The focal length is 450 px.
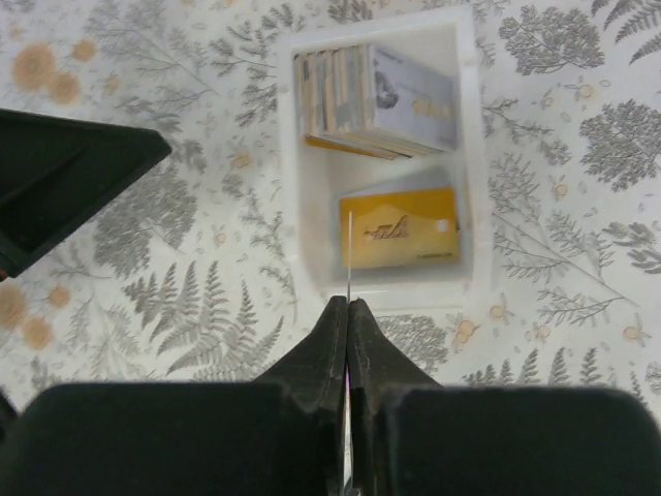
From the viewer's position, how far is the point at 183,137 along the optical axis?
14.95 inches

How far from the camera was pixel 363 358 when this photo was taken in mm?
92

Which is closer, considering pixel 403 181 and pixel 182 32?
pixel 403 181

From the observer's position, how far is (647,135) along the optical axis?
0.29 metres

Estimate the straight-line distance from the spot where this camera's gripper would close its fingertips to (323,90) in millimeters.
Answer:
172

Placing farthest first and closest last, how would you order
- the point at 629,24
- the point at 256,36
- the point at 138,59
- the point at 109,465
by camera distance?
the point at 138,59, the point at 256,36, the point at 629,24, the point at 109,465

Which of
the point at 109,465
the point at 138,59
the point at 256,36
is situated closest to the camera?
the point at 109,465

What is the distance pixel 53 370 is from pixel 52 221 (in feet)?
0.88

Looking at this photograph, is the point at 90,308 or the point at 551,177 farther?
the point at 90,308

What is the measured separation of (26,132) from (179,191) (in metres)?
0.20

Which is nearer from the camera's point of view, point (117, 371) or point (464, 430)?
point (464, 430)

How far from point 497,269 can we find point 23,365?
0.41 m

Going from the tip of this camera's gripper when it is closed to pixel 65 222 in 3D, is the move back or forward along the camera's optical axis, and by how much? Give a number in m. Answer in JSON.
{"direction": "forward", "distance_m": 0.043}

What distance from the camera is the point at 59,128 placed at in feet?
0.62

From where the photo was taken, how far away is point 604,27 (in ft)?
1.00

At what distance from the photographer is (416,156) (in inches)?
12.84

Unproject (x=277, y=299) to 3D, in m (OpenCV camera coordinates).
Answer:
(-0.041, 0.040, 0.351)

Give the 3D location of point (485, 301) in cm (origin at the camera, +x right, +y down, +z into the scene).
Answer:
(11.1, 3.8, 31.2)

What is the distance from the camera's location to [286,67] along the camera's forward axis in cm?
27.7

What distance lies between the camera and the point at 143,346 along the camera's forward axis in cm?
37.6

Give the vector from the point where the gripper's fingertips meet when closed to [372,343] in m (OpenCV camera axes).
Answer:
(0.003, 0.002, -0.048)

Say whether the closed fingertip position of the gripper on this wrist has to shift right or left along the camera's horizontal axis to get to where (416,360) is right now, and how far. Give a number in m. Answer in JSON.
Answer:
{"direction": "right", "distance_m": 0.057}

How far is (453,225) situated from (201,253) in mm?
201

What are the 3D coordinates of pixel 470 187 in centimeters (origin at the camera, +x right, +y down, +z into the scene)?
(7.8, -3.4, 24.7)

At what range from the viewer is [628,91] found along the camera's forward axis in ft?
0.98

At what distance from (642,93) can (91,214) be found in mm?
345

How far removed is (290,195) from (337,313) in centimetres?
15.5
